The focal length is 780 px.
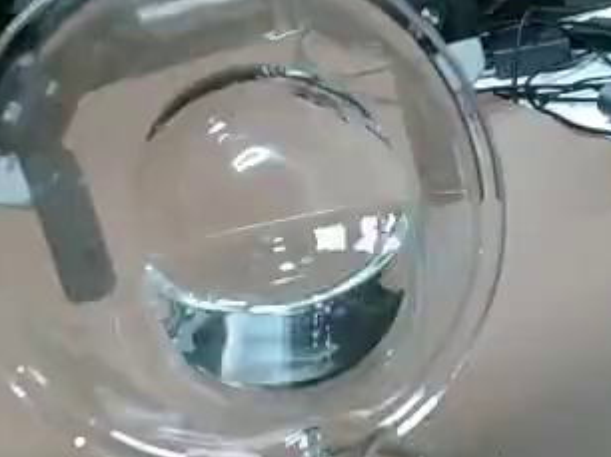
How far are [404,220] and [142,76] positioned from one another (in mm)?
68

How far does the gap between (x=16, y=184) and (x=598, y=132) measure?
56.9 cm

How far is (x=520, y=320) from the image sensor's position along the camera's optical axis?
436mm

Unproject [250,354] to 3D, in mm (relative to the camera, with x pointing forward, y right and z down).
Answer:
(184, -13, 30)

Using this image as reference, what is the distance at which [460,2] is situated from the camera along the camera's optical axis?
18.9cm

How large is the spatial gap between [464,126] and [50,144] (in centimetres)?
9.3

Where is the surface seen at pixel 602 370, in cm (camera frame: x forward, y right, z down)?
(37.9, 15.2, 7.3)

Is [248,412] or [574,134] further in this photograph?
[574,134]

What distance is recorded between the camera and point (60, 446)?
439mm

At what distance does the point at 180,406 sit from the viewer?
0.184 m

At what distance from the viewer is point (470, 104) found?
173 millimetres

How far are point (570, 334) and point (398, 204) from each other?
0.268m

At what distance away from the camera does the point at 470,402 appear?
38.3cm

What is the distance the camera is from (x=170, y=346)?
0.188 metres

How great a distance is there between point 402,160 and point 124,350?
0.079 m

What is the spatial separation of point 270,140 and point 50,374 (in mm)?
74

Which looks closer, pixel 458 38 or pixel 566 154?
pixel 458 38

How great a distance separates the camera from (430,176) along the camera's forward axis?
0.181 metres

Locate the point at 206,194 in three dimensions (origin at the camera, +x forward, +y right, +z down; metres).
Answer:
(0.191, -0.023, -0.008)

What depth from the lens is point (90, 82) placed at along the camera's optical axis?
0.183m

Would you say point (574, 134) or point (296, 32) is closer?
point (296, 32)
